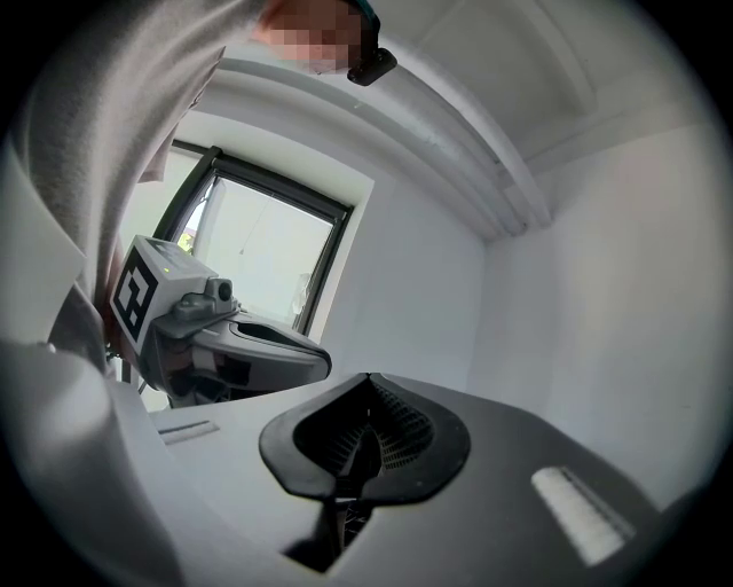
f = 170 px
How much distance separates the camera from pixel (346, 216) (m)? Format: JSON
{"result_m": 0.89}
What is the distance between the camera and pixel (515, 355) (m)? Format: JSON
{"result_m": 0.73}
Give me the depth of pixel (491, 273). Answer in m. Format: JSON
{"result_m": 1.01}
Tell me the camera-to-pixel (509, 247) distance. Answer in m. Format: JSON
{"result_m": 0.93}
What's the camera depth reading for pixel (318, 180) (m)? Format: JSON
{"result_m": 0.77}
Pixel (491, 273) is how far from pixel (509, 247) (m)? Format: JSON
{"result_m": 0.21}
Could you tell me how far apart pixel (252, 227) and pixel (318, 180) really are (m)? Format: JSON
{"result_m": 0.46}
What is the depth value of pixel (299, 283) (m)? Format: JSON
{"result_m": 1.02}
